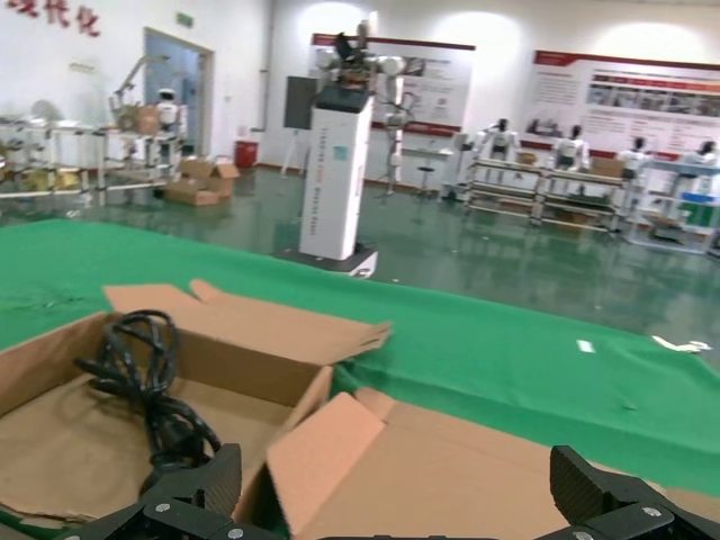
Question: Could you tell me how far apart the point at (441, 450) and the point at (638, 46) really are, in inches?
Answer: About 279.6in.

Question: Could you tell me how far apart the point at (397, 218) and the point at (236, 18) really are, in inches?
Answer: About 154.4in.

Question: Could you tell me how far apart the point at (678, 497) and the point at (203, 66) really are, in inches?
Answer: About 272.8in.

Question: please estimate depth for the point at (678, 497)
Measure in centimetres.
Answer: About 35.2cm.

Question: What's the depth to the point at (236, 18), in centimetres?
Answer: About 630.9cm.

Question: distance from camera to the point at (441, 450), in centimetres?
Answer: About 37.0cm.

